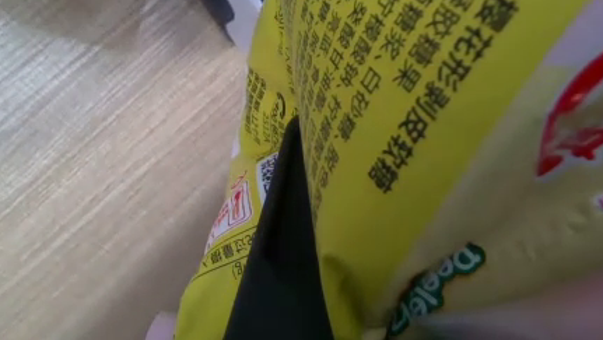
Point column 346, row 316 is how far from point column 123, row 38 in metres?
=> 0.195 m
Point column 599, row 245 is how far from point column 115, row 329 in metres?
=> 0.336 m
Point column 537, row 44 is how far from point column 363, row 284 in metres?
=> 0.041 m
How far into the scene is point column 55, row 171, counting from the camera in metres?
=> 0.233 m
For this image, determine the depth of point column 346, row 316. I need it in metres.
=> 0.071 m
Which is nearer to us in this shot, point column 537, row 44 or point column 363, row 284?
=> point column 537, row 44
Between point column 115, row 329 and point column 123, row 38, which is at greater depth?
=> point column 115, row 329
